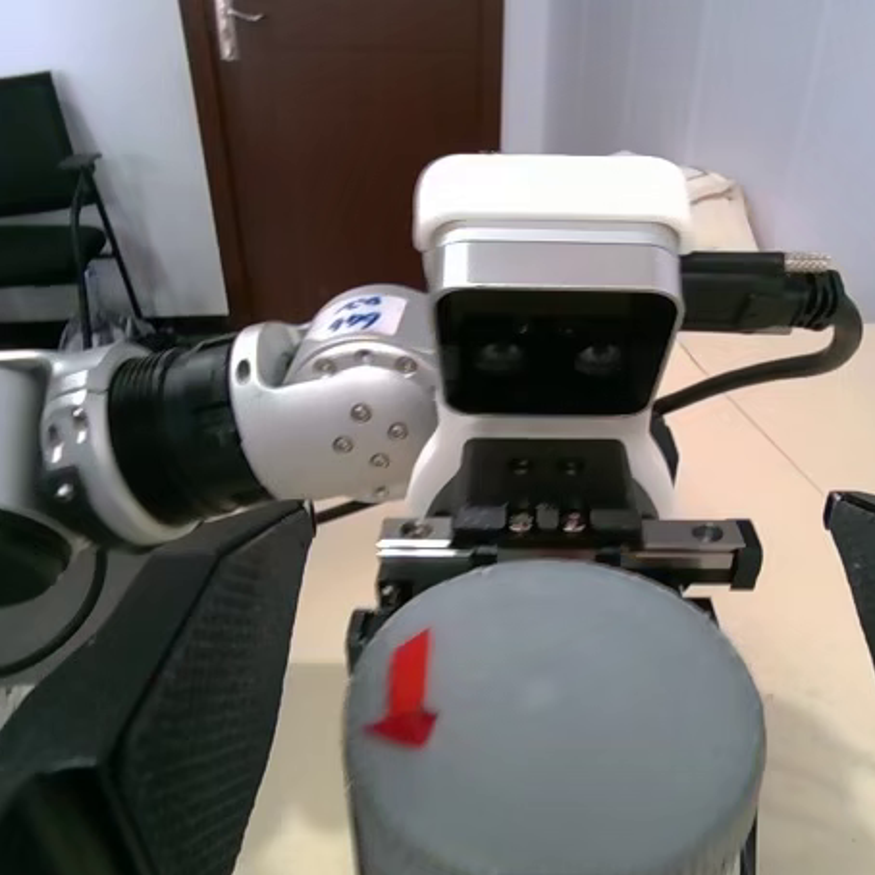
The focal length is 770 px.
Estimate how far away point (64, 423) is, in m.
0.214
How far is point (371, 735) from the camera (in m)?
0.076
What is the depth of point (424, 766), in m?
0.072
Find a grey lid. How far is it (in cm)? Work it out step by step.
Position in the image: (590, 762)
Opposite edges: (345, 741), (764, 741)
Size in pixels = 764 − 345 = 419 px
Actual size ≈ 4.3 cm
Distance from the camera = focal length × actual size ÷ size in pixels = 770 × 4.3 ÷ 419 = 7.9 cm
